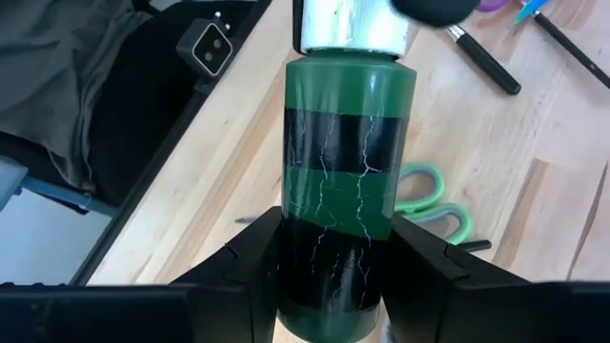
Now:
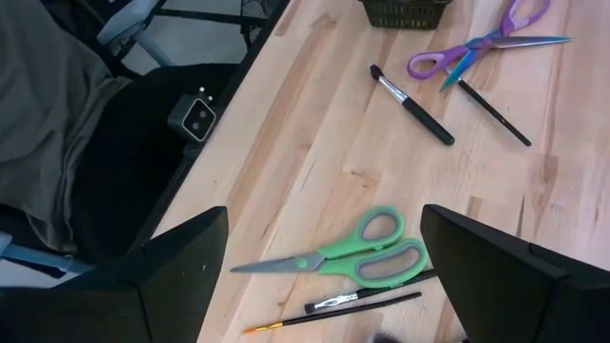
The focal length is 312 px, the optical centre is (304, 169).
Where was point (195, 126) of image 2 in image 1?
[208, 57]
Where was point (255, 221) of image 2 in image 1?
[268, 169]
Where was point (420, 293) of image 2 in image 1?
hidden
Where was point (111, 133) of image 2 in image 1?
[129, 72]
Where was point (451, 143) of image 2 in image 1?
[515, 92]
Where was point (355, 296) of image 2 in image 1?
hidden
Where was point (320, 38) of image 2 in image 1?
out of view
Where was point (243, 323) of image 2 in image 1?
hidden
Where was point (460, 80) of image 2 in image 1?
[538, 14]
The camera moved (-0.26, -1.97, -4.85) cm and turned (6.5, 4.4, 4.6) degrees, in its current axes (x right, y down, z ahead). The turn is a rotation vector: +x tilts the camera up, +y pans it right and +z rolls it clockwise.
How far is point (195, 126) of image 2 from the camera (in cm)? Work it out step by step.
In image 1: (208, 57)
Lens distortion: small
Corrected for the turn = (208, 57) rotated by (-6.5, -4.4, -4.6) degrees = (177, 102)
Shift in y = 102 - 126 = -24 px
Pixels from centre = 102 - 169 = -67 px
Depth = (focal length × move down - pixels from centre × move ahead) / shift = (312 × (-1.97) - (-67) × (-4.85)) / (-24) = (-614.64 - 324.95) / (-24) = -939.59 / (-24) = 39.1 cm
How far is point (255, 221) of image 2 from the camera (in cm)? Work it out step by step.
In image 1: (268, 169)
Lens distortion: small
Corrected for the turn = (268, 169) rotated by (-6.5, -4.4, -4.6) degrees = (245, 209)
Shift in y = 209 - 221 = -12 px
Pixels from centre = 209 - 169 = 40 px
Depth = (focal length × move down - pixels from centre × move ahead) / shift = (312 × (-1.97) - 40 × (-4.85)) / (-12) = (-614.64 - (-194)) / (-12) = -420.64 / (-12) = 35.1 cm
